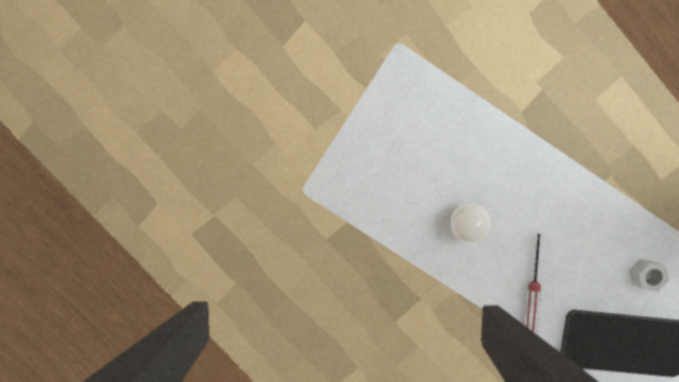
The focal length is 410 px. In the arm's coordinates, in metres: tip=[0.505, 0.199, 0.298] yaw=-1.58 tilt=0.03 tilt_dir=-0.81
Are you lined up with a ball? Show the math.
Ball: at (470, 223)
Spot straight below the gripper: (339, 201)
Error right in the picture ≈ 0.142 m
Error up in the picture ≈ -0.018 m
Picture right, in the arm's axes = (cos(yaw), sin(yaw)) = (cos(-1.58), sin(-1.58)) = (-0.009, -1.000)
Picture up, in the arm's axes = (-sin(yaw), cos(yaw)) = (1.000, -0.009)
Move = error right × picture right + error up × picture up = 0.142 × (-0.009, -1.000) + (-0.018) × (1.000, -0.009) = (-0.019, -0.142) m
Goal = tip + move = (0.505, 0.199) + (-0.019, -0.142) = (0.486, 0.057) m
Distance to move = √((-0.019)² + (-0.142)²) = 0.143 m
Lined up (within 0.02 m)? 0.143 ≥ 0.02, so no
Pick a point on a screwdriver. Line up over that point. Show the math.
Screwdriver: at (534, 296)
Spot straight below the gripper: (339, 201)
Error right in the picture ≈ 0.230 m
Error up in the picture ≈ -0.110 m
Picture right, in the arm's axes = (cos(yaw), sin(yaw)) = (cos(-1.58), sin(-1.58)) = (-0.009, -1.000)
Picture up, in the arm's axes = (-sin(yaw), cos(yaw)) = (1.000, -0.009)
Move = error right × picture right + error up × picture up = 0.230 × (-0.009, -1.000) + (-0.110) × (1.000, -0.009) = (-0.112, -0.229) m
Goal = tip + move = (0.505, 0.199) + (-0.112, -0.229) = (0.393, -0.030) m
Distance to move = √((-0.112)² + (-0.229)²) = 0.255 m
Already lined up (within 0.02 m)? 0.255 ≥ 0.02, so no
